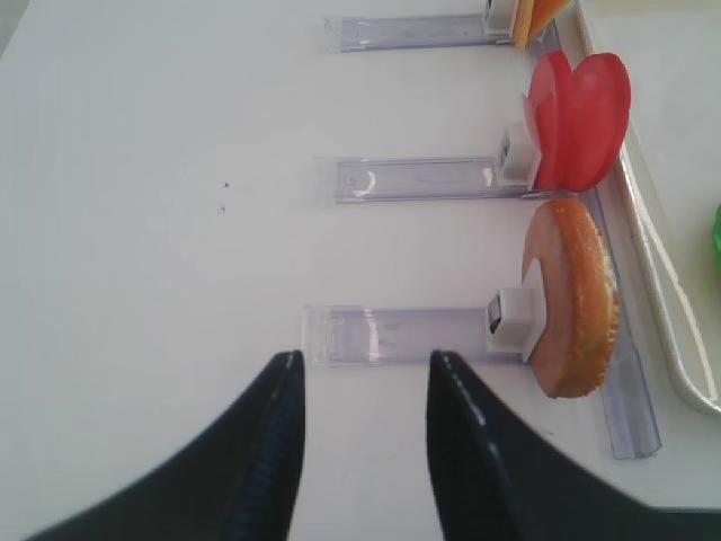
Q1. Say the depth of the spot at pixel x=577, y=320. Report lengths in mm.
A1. 228 millimeters

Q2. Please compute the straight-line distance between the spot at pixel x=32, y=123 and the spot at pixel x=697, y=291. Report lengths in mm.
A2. 475 millimeters

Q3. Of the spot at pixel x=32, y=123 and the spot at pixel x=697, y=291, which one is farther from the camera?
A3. The spot at pixel x=32, y=123

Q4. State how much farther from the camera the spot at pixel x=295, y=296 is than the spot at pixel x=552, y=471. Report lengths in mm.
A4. 266 millimeters

